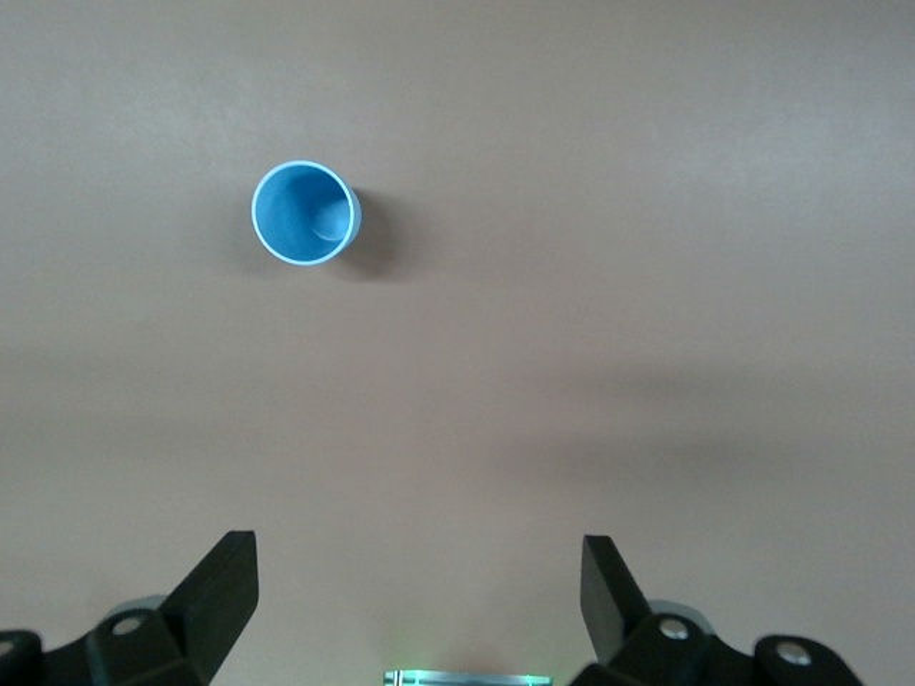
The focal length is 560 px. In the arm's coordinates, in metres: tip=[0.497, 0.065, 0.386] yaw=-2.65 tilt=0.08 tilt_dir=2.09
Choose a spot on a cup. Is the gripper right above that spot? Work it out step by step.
Cup: at (305, 213)
Where the gripper would land: (445, 326)
Offset right in the image ≈ -0.126 m
Offset up in the image ≈ 0.110 m
Image right, in the arm's axes = (cos(yaw), sin(yaw)) = (cos(-2.65), sin(-2.65)) = (-0.882, -0.472)
Image up, in the arm's axes = (-sin(yaw), cos(yaw)) = (0.472, -0.882)
Move = offset right × image right + offset up × image up = -0.126 × (-0.882, -0.472) + 0.110 × (0.472, -0.882) = (0.163, -0.038) m
Target = tip + move = (0.497, 0.065) + (0.163, -0.038) = (0.660, 0.027) m
Length of the move = √(0.163² + (-0.038)²) = 0.167 m
Lined up (within 0.02 m)? 0.167 ≥ 0.02, so no
